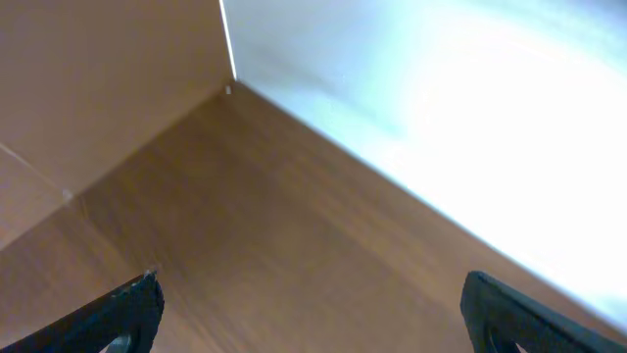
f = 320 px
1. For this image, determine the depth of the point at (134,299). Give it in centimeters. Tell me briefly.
Roughly 8.1 centimeters.
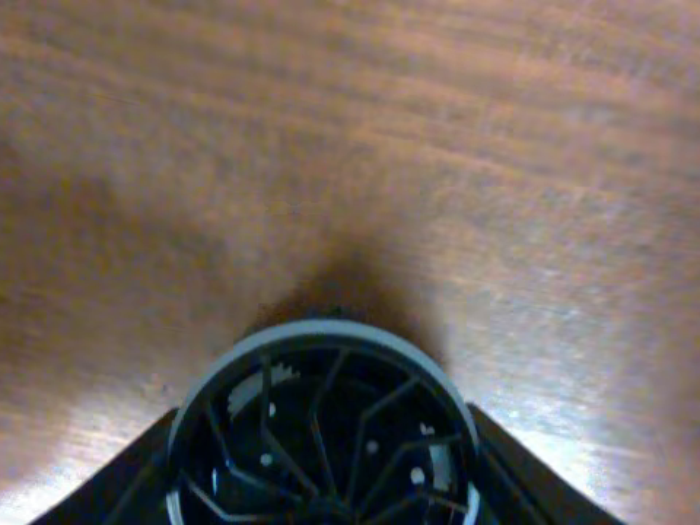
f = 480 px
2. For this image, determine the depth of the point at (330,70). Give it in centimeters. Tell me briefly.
Roughly 9.7 centimeters.
